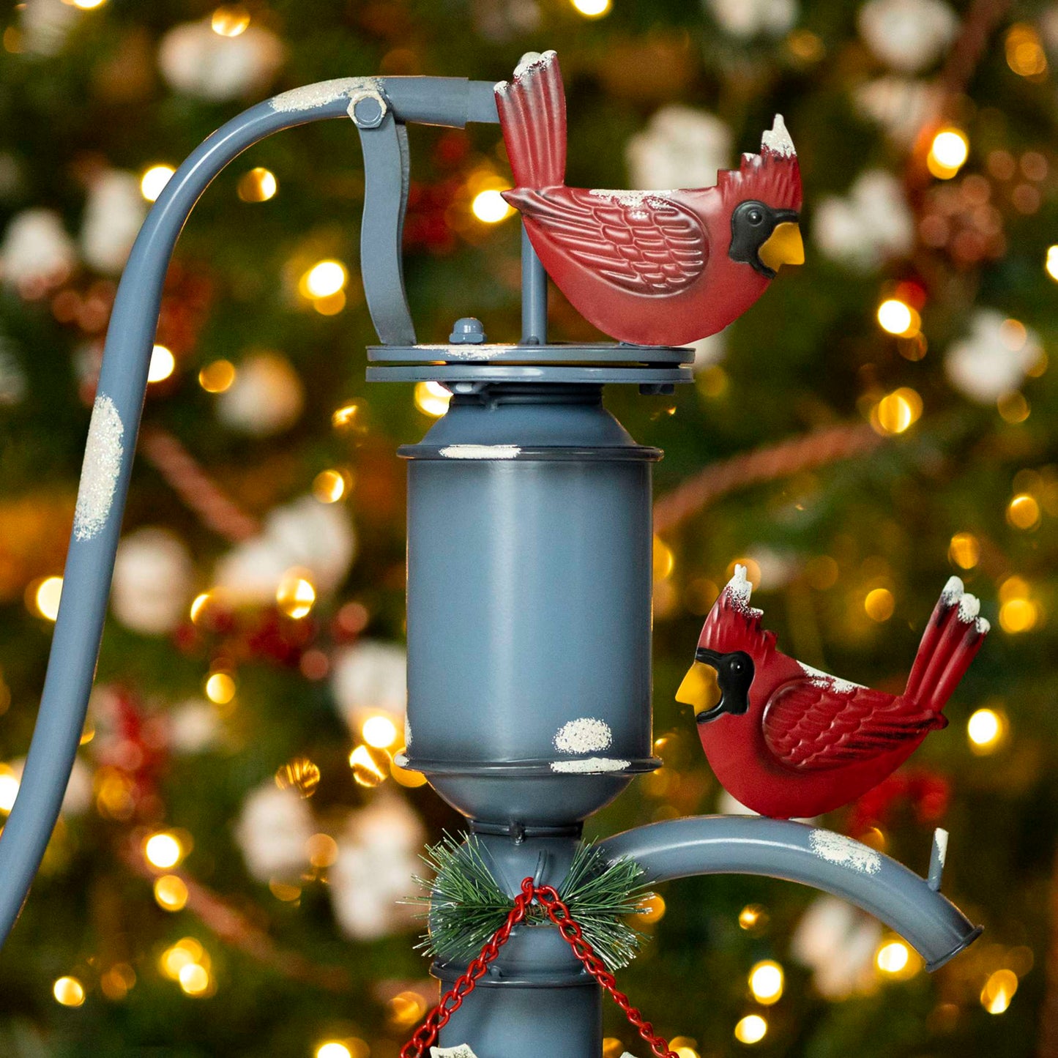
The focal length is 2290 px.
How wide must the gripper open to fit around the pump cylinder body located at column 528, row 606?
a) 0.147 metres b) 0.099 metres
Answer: b
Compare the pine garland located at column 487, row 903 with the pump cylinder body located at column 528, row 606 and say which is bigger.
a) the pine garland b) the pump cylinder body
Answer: b
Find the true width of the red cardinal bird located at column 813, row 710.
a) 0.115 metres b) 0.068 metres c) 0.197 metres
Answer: a
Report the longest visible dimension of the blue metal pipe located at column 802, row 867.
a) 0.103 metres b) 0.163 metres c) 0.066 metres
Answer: b
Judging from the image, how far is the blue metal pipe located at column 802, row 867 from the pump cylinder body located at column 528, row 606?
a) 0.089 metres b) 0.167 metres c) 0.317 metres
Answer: b
